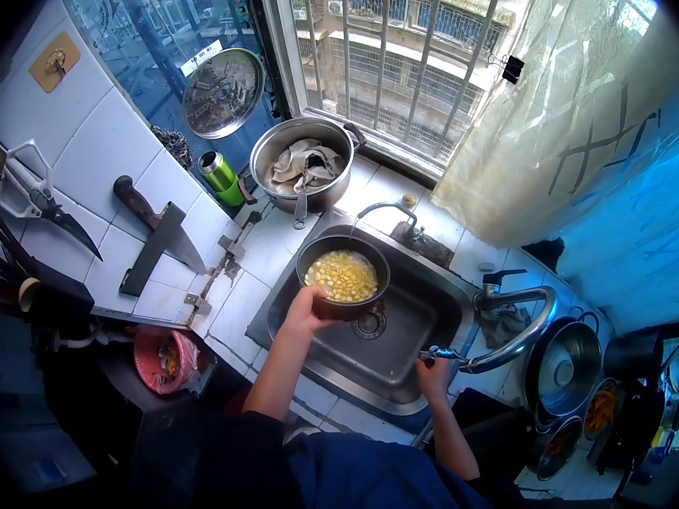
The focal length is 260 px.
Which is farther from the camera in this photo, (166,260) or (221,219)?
(221,219)

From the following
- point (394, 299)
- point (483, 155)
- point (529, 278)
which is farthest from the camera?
point (394, 299)

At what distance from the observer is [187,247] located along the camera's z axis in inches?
19.94

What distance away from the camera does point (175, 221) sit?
43.5 centimetres

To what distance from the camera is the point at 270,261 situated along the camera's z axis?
66.7cm

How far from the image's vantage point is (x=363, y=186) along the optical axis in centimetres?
71.8

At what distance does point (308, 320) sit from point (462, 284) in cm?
41.4

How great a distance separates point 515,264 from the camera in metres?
0.629

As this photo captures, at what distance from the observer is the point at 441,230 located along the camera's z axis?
26.07 inches

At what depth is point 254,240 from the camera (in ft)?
2.266

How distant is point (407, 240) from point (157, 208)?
56.6 cm

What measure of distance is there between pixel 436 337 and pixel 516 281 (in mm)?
317

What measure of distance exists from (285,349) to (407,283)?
514 millimetres

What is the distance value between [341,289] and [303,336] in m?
0.195

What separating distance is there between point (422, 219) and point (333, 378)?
470 mm

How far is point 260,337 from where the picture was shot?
0.608 m

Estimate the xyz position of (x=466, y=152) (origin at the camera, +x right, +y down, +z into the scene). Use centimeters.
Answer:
(23.1, -18.9, 41.5)

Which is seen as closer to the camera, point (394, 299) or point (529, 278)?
point (529, 278)

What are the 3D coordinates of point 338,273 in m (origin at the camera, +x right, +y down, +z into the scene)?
(-0.002, 0.045, 0.619)

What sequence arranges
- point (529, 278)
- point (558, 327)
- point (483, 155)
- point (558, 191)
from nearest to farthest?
point (558, 191)
point (483, 155)
point (558, 327)
point (529, 278)

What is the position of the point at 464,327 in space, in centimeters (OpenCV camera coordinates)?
(32.1, 18.7, 59.8)

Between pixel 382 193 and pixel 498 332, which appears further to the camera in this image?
pixel 382 193

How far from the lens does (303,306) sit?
1.484ft
